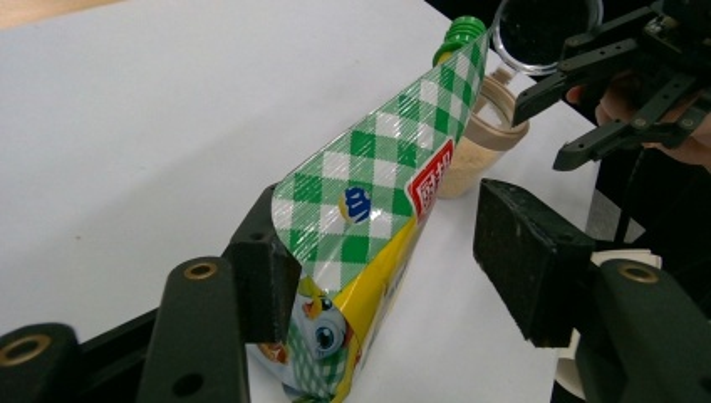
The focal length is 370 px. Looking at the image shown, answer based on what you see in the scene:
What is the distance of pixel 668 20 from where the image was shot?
0.228 meters

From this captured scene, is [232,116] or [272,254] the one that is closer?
[272,254]

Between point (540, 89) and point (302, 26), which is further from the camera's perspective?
point (302, 26)

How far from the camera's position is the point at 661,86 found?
23.4 centimetres

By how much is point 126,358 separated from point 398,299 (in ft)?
0.762

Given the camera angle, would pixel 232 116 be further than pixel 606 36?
Yes

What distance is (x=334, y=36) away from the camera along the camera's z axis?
0.436 meters

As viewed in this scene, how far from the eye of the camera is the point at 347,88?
0.392 metres

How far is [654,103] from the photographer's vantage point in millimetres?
213

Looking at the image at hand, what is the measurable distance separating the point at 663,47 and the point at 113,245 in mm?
364

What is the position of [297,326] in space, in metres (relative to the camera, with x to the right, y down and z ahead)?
(-0.029, 0.062, 0.180)

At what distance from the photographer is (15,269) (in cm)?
20.0

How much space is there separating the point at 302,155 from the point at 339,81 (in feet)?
0.392

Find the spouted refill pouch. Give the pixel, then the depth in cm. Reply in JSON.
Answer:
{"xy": [378, 192], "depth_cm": 8.6}

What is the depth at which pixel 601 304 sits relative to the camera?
0.212 feet

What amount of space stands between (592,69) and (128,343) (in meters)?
0.290

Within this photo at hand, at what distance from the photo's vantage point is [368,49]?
446 mm

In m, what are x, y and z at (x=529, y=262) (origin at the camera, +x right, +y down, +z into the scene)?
(0.037, 0.013, 0.078)
